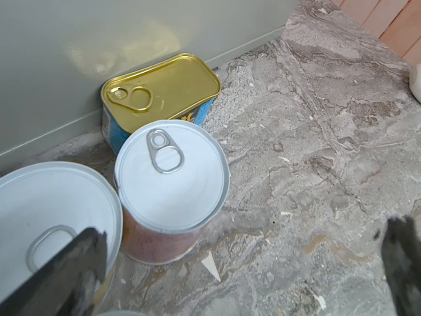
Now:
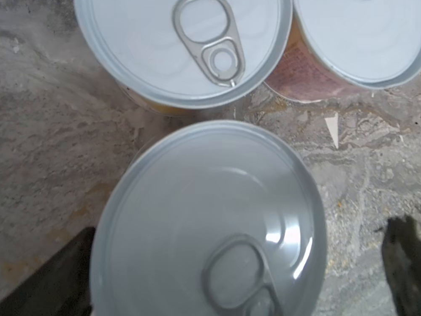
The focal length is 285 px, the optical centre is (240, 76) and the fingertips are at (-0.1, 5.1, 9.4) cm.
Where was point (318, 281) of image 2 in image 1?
out of view
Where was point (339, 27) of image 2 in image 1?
[162, 199]
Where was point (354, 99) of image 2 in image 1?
[219, 231]
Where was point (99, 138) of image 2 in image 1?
out of view
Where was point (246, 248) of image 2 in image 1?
out of view
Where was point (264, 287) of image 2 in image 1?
out of view
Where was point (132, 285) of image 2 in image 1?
out of view
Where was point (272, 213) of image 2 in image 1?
out of view
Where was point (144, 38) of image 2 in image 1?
[3, 291]
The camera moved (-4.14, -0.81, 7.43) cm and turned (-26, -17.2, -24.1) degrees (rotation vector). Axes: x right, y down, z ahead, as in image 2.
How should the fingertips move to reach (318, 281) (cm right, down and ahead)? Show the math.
Same point in image 1: out of view, so can't triangulate
Estimated depth ≈ 9.6 cm
Right of the camera ≈ 2.6 cm
Down from the camera ≈ 6.5 cm
From the fingertips = (right, down, depth) - fingertips = (2.6, 6.5, 9.6) - (-0.1, 5.1, 9.4) = (2.7, 1.4, 0.2) cm
Between the fingers? maybe
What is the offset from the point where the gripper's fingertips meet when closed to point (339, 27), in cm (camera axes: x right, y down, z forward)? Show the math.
Same point in image 1: (162, 199)
Lens distortion: small
With the camera's turn undone = (162, 199) rotated by (26, 17.2, 24.1) degrees = (238, 43)
Shift in x = 238 - 339 = -101 px
Pixels from centre = 238 - 240 = -2 px
Depth = (focal length × move right - pixels from centre × move ahead) / shift = (285 × (-4.14) - (-2) × 7.43) / (-101) = (-1179.9 - (-14.86)) / (-101) = -1165.04 / (-101) = 11.5 cm
Right of the camera = (x - centre x) × depth / focal length = (339 - 240) × 11.5 / 285 = 4.0 cm
Down from the camera = (y - centre y) × depth / focal length = (27 - 76) × 11.5 / 285 = -2.0 cm
From the fingertips = (right, down, depth) - fingertips = (4.0, -2.0, 11.5) - (-0.1, 5.1, 9.4) = (4.1, -7.1, 2.1) cm
Between the fingers? no
